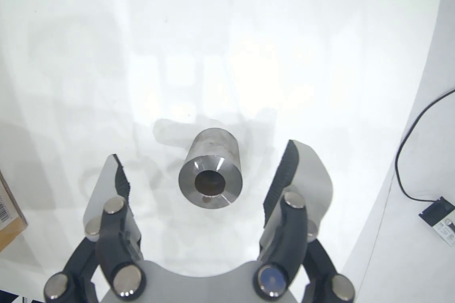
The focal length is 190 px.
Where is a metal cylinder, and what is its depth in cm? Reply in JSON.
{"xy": [211, 173], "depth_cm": 11.5}
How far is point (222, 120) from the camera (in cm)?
14.7
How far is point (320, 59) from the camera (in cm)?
12.2
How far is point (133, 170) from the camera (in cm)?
17.5
